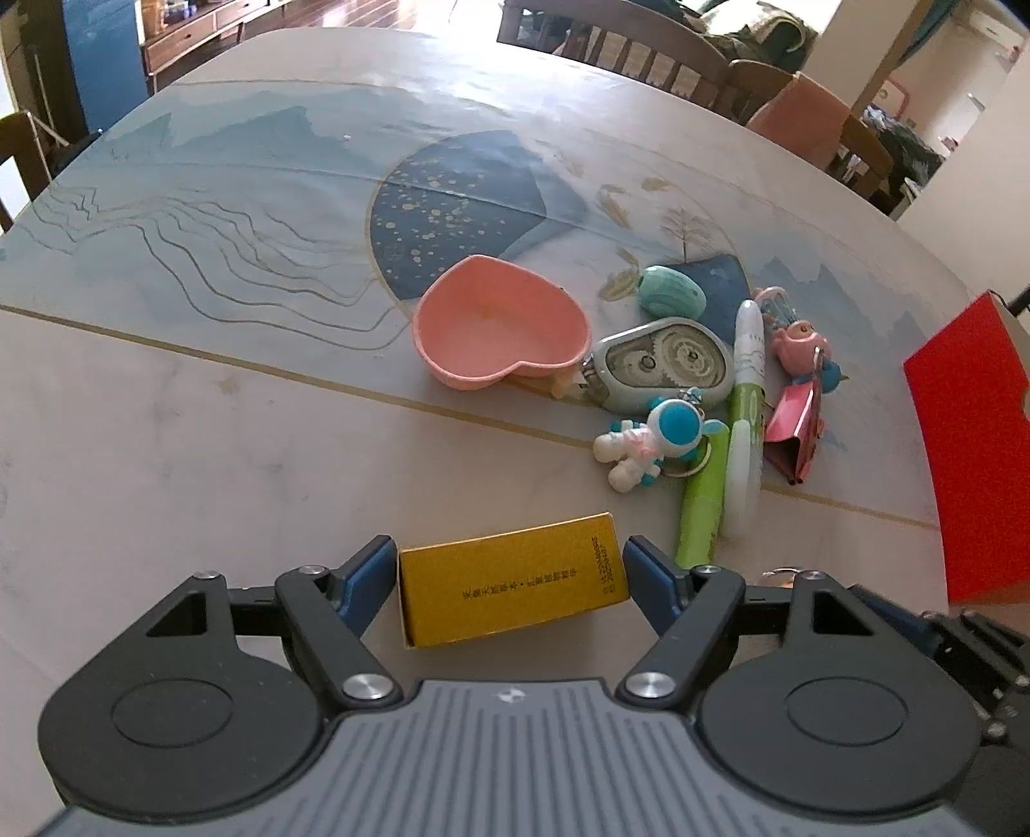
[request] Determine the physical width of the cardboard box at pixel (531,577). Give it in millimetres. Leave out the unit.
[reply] 27
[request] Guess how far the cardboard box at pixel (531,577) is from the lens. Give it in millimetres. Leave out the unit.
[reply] 131
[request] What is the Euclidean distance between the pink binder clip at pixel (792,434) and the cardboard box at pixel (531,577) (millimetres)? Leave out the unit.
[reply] 153
